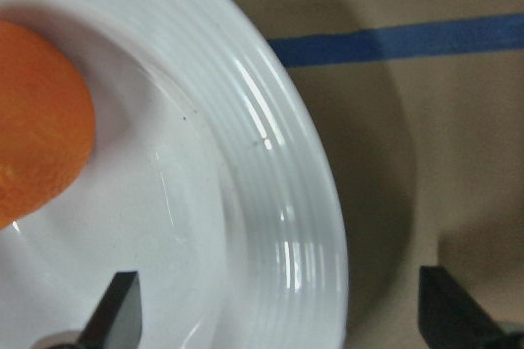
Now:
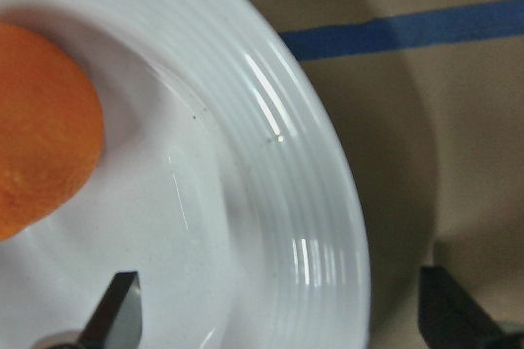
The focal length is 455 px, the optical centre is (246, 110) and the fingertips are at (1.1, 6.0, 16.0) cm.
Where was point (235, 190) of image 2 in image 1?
[221, 190]
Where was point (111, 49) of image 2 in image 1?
[105, 49]
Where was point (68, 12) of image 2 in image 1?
[65, 12]
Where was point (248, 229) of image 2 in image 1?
[232, 228]
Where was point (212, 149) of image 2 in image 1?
[201, 150]
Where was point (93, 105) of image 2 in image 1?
[86, 103]
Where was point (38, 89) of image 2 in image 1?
[33, 86]
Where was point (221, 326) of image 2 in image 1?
[205, 324]
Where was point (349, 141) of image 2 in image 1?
[332, 146]
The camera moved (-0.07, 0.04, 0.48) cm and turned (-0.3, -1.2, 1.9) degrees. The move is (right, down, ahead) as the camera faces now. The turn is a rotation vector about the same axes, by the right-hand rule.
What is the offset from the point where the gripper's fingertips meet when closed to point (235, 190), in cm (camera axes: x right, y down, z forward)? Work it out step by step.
Same point in image 1: (221, 190)
Lens distortion: small
Corrected for the turn = (221, 190) rotated by (0.3, 1.2, -1.9) degrees = (233, 188)
Disparity in x = 233 - 235 = -2 px, too small to triangulate
Depth by eye ≈ 15.3 cm
Right of the camera = (x - centre x) × depth / focal length = (235 - 246) × 15.3 / 455 = -0.4 cm
Down from the camera = (y - centre y) × depth / focal length = (190 - 110) × 15.3 / 455 = 2.7 cm
From the fingertips = (right, down, depth) - fingertips = (-0.4, 2.7, 15.3) - (1.1, 6.0, 16.0) = (-1.5, -3.3, -0.7) cm
Would the fingertips close on that exact spot? no
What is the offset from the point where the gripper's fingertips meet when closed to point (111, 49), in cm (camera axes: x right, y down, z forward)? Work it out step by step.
Same point in image 1: (105, 49)
Lens distortion: small
Corrected for the turn = (105, 49) rotated by (0.3, 1.2, -1.9) degrees = (113, 51)
Disparity in x = 113 - 111 = 2 px, too small to triangulate
Depth by eye ≈ 15.8 cm
Right of the camera = (x - centre x) × depth / focal length = (111 - 246) × 15.8 / 455 = -4.7 cm
Down from the camera = (y - centre y) × depth / focal length = (49 - 110) × 15.8 / 455 = -2.1 cm
From the fingertips = (right, down, depth) - fingertips = (-4.7, -2.1, 15.8) - (1.1, 6.0, 16.0) = (-5.8, -8.1, -0.2) cm
Would the fingertips close on that exact spot? no
